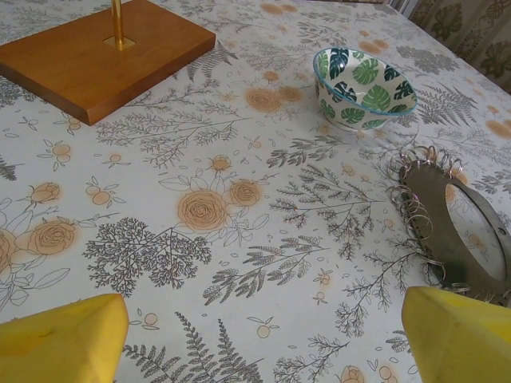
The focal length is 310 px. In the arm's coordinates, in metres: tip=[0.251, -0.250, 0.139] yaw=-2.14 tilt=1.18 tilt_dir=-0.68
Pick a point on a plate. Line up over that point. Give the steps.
Plate: at (423, 199)
Going straight down, the gripper lands at: (212, 380)
Error right in the picture ~ 0.196 m
Error up in the picture ~ 0.163 m
Picture right, in the arm's axes = (cos(yaw), sin(yaw)) = (cos(-2.14), sin(-2.14)) = (-0.539, -0.842)
Picture up, in the arm's axes = (-sin(yaw), cos(yaw)) = (0.842, -0.539)
Move = error right * picture right + error up * picture up = 0.196 * (-0.539, -0.842) + 0.163 * (0.842, -0.539) = (0.032, -0.253) m
Goal = tip + move = (0.251, -0.250) + (0.032, -0.253) = (0.283, -0.503) m
Distance to move = sqrt(0.032**2 + (-0.253)**2) = 0.255 m
Already lined up (within 0.02 m)? 0.255 >= 0.02, so no
